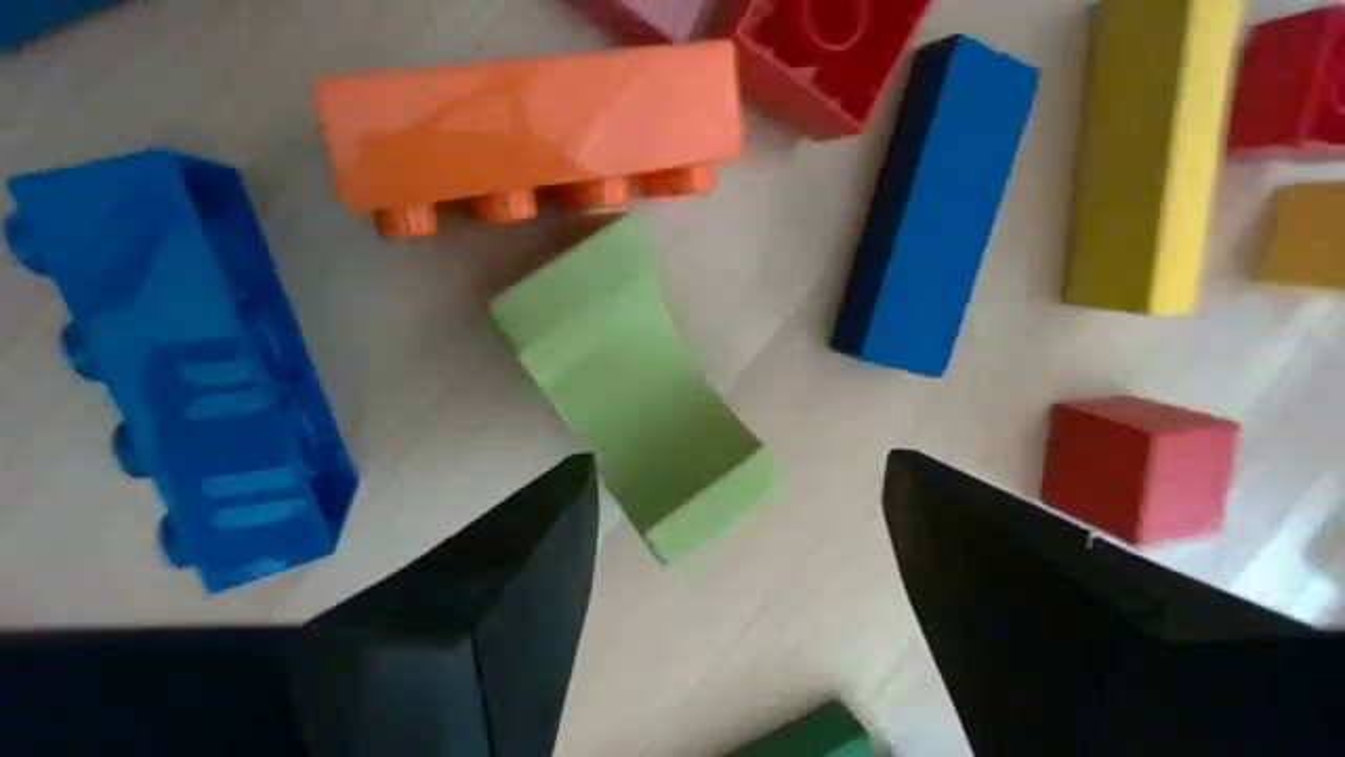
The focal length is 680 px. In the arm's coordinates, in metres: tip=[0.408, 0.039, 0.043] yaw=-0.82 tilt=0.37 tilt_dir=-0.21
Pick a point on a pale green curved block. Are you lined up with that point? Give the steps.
Pale green curved block: pixel (629, 390)
Going straight down, the gripper lands at: (700, 465)
Error right in the image: about -0.012 m
Error up in the image: about 0.014 m
Image right, in the arm's axes = (cos(yaw), sin(yaw)) = (cos(-0.82), sin(-0.82)) = (0.682, -0.731)
Image up, in the arm's axes = (-sin(yaw), cos(yaw)) = (0.731, 0.682)
Move = error right * image right + error up * image up = -0.012 * (0.682, -0.731) + 0.014 * (0.731, 0.682) = (0.002, 0.018) m
Target = tip + move = (0.408, 0.039) + (0.002, 0.018) = (0.410, 0.057) m
Distance to move = sqrt(0.002^2 + 0.018^2) = 0.018 m
Lined up (within 0.02 m)? 0.018 < 0.02, so yes
